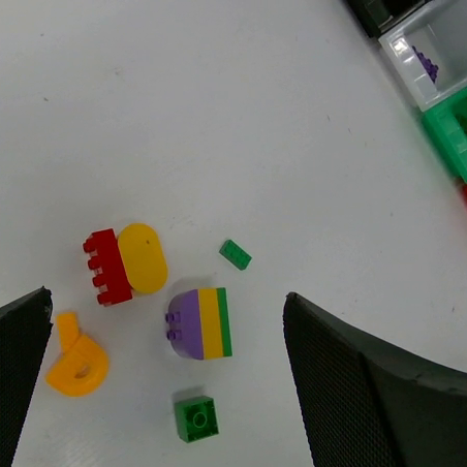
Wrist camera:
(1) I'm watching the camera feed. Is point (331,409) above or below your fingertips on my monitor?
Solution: below
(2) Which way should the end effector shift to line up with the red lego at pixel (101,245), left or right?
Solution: left
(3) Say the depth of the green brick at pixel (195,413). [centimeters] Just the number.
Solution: 35.9
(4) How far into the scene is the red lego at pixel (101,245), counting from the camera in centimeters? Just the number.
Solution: 34.6
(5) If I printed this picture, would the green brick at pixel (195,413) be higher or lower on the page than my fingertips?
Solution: lower
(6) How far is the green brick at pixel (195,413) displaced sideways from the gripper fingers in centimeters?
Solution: 1.8 right
